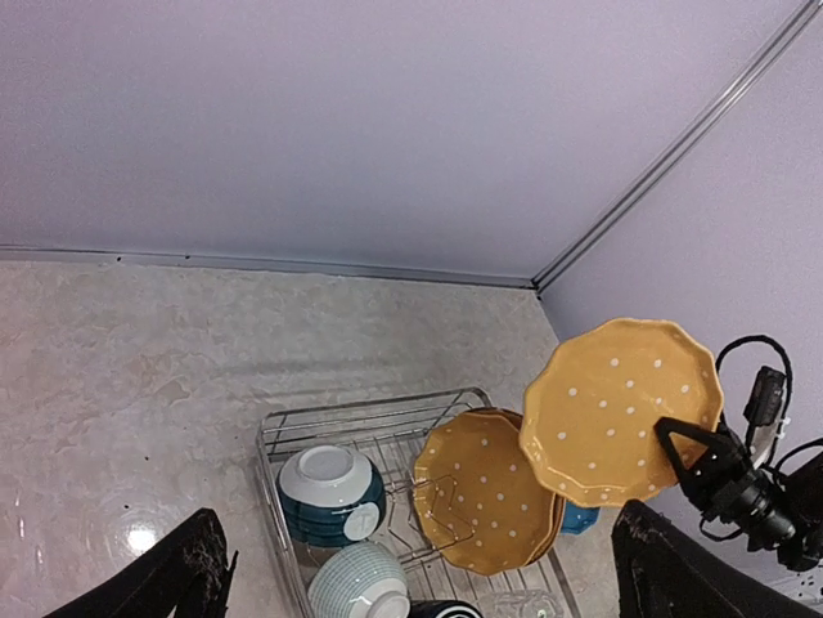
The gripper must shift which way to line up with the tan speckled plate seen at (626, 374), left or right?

right

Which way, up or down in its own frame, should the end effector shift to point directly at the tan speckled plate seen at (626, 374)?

down

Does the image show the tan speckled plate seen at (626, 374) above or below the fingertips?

above

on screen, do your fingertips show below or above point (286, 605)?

above

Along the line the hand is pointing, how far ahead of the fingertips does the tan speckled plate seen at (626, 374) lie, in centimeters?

24.3

